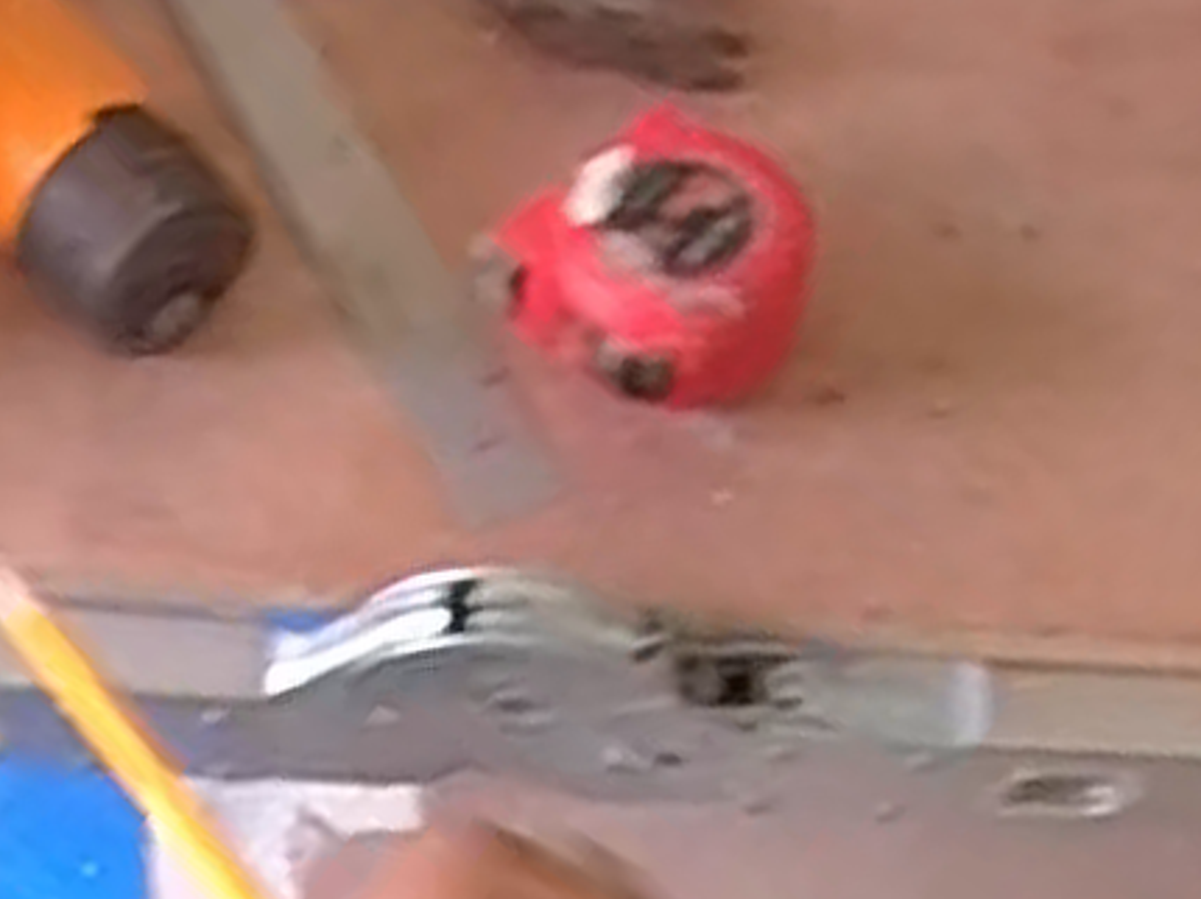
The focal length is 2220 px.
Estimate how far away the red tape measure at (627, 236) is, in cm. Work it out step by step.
Opposite edges: (515, 207), (784, 358)
Actual size: about 7.3 cm
Size in the image = sqrt((784 - 515)^2 + (358 - 207)^2) = 308 px
Distance from the camera = focal length * actual size / size in the image = 2220 * 7.3 / 308 = 52.6 cm
